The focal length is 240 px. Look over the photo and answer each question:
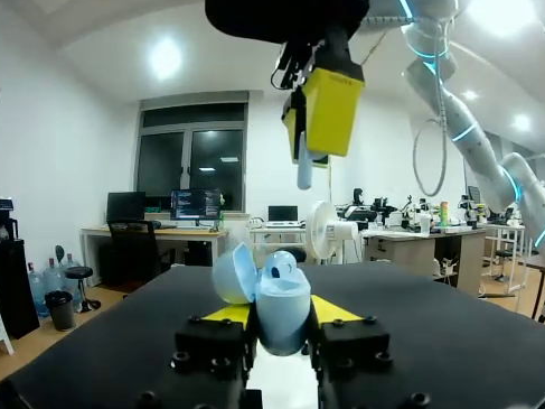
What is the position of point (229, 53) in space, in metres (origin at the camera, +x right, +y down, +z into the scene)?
(-0.427, -1.475, 1.935)

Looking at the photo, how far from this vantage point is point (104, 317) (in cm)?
27.5

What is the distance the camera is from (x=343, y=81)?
0.097 meters

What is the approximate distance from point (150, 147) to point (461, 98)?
167.94 inches

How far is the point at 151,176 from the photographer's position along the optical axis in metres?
2.789

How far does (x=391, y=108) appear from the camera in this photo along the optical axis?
2.644 metres

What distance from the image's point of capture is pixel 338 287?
18.65 inches

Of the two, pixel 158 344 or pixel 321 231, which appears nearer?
pixel 158 344

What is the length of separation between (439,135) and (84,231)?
4.618 meters

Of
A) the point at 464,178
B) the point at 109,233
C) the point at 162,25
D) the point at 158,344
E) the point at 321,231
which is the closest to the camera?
the point at 158,344

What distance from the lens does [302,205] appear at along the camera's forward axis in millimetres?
2708

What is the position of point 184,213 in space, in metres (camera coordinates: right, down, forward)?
(-0.893, 0.088, 2.264)

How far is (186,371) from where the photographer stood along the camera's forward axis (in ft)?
0.200

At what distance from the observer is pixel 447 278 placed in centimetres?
137.1

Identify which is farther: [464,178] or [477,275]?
[464,178]

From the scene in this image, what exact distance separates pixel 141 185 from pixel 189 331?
3.212 m

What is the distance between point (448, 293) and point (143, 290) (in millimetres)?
637

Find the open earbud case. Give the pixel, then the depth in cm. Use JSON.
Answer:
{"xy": [274, 300], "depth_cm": 9.8}
